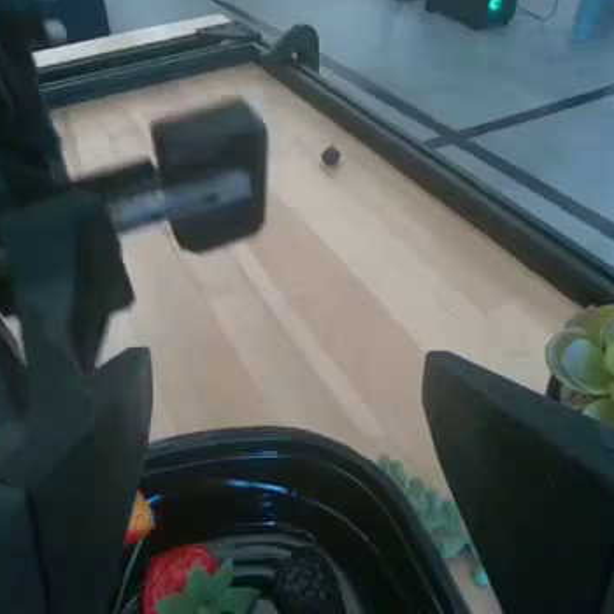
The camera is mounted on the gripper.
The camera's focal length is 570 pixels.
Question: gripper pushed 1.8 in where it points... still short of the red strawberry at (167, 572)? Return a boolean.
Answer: True

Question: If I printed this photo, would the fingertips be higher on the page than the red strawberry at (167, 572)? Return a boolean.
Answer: True

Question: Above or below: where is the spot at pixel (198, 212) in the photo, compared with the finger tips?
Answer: Above

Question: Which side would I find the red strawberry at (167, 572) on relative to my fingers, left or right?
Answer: left

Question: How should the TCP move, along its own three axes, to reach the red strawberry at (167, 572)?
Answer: Left: 1.4 in; down: 4.5 in; forward: 2.6 in

